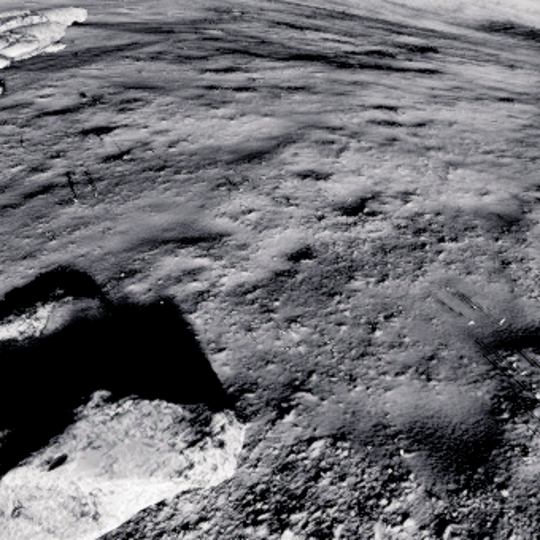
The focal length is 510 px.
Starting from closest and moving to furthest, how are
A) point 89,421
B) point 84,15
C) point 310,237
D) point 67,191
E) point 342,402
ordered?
point 89,421 → point 342,402 → point 310,237 → point 67,191 → point 84,15

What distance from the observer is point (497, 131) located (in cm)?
1044

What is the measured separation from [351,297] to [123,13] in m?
15.8

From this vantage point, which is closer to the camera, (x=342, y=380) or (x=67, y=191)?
(x=342, y=380)

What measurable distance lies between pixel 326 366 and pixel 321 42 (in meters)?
14.6

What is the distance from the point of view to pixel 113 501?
372 centimetres

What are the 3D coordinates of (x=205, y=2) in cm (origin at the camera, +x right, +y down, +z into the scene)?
(-246, -1053, 1941)

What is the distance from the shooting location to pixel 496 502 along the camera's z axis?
361 cm

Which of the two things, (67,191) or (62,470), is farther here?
(67,191)

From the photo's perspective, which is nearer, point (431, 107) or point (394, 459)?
point (394, 459)

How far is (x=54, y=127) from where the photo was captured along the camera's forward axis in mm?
9507

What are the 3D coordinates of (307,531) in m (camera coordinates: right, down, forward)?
(0.29, 1.75, 3.67)

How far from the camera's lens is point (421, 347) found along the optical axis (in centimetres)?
491

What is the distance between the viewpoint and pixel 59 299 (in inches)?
218

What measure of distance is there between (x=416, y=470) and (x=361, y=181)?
4.84 m

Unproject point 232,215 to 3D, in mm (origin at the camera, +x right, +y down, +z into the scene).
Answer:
(-458, -761, 6874)

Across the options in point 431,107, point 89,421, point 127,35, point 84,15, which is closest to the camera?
point 89,421

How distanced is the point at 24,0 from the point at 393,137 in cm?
1660

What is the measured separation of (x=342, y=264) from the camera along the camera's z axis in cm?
612

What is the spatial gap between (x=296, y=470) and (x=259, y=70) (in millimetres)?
10657

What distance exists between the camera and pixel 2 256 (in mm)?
6528

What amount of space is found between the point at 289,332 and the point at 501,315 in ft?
7.46

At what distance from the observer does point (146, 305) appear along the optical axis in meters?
5.54
